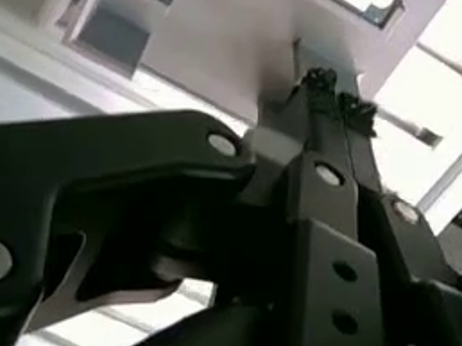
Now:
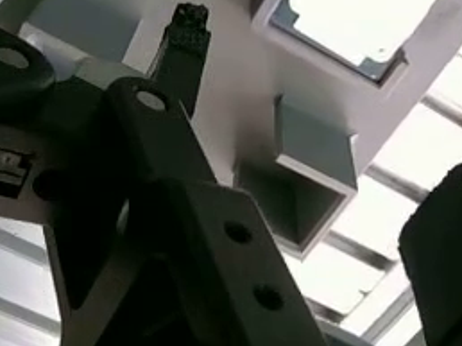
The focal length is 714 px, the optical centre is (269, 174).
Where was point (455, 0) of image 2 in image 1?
out of view
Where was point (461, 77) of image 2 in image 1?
[450, 25]
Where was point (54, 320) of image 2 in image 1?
hidden
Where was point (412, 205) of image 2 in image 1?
[409, 139]
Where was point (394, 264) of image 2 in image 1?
hidden
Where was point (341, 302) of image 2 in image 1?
hidden
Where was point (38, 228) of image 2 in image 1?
hidden
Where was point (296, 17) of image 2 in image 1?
out of view
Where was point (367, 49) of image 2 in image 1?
out of view
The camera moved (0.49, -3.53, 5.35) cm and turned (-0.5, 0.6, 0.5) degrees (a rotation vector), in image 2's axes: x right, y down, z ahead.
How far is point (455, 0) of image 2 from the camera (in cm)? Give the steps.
Same point in image 1: out of view, so can't triangulate
Depth by eye: about 25.7 cm
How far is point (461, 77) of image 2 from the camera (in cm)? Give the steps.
Same point in image 1: (450, 25)
Lens distortion: small
Without the rotation = (450, 25) rotated by (0.5, -0.6, -0.5) degrees = (441, 17)
Parallax in y = 17 - 77 = -60 px
Pixels from centre = 17 - 174 = -157 px
Depth = (focal length * move down - pixels from centre * move ahead) / parallax = (714 * (-3.53) - (-157) * 5.35) / (-60) = (-2520.42 - (-839.95)) / (-60) = -1680.47 / (-60) = 28.0 cm
